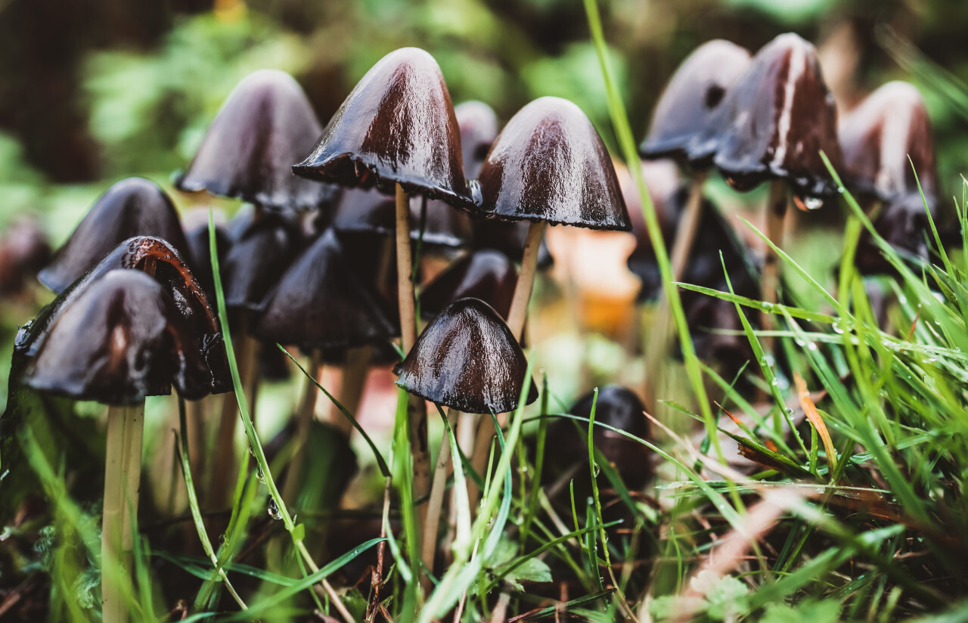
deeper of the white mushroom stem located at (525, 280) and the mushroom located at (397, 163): white mushroom stem
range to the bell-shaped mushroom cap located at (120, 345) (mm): 111
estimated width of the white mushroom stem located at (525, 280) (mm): 3
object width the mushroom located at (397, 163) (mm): 27
